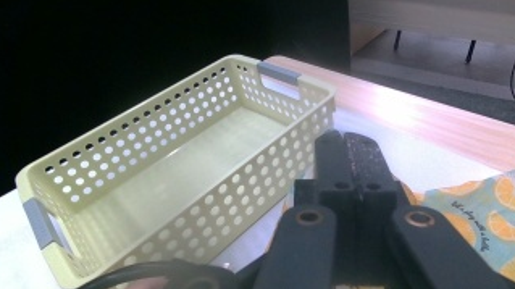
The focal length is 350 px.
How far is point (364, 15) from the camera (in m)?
1.731
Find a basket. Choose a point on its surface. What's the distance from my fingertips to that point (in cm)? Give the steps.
Where the fingertips would meet: at (338, 160), depth ~ 11.2 cm
Basket: at (170, 171), depth ~ 45.2 cm
Forward = object depth - fingertip depth = 45.2 - 11.2 = 34.0 cm
Right of the fingertips ~ -19.0 cm
Down from the fingertips ~ 3.5 cm
Straight-line distance = sqrt(forward**2 + right**2 + down**2) = sqrt(34.0**2 + (-19.0)**2 + 3.5**2) = 39.1 cm
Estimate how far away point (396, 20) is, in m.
1.629
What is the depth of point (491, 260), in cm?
27.3
